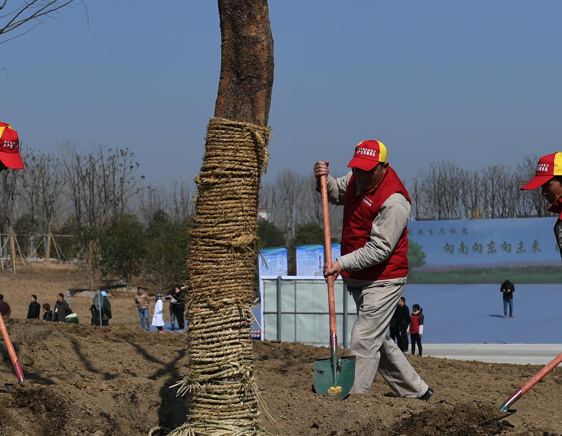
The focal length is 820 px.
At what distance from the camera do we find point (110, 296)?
27.4m

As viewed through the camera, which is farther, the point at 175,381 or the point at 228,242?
the point at 175,381

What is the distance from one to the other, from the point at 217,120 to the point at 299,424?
1812 mm

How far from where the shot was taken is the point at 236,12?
417 cm

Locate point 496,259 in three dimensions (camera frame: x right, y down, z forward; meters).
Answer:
(7.82, 1.49, 29.99)

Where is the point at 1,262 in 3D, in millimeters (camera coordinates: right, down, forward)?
(-11263, 1787, 32613)

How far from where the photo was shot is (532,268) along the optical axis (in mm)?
29491

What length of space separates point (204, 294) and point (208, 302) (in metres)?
0.04

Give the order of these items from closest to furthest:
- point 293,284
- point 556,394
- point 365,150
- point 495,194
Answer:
point 365,150 → point 556,394 → point 293,284 → point 495,194

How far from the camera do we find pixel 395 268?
207 inches

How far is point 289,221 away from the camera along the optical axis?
2167 inches

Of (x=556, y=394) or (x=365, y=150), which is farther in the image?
(x=556, y=394)

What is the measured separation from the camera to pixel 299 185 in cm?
6728

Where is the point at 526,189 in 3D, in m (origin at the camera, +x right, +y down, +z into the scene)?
(1.38, -0.16, 4.67)

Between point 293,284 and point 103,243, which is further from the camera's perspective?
point 103,243

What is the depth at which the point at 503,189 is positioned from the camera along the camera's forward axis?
44.2 meters

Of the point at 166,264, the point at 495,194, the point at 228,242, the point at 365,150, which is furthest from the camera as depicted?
the point at 495,194

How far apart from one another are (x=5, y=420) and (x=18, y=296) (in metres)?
21.3

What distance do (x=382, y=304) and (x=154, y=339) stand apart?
359 cm

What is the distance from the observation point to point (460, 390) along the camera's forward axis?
659cm

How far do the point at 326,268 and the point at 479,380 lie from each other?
10.2 ft

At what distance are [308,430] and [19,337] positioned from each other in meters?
3.46

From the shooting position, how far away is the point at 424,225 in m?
30.6
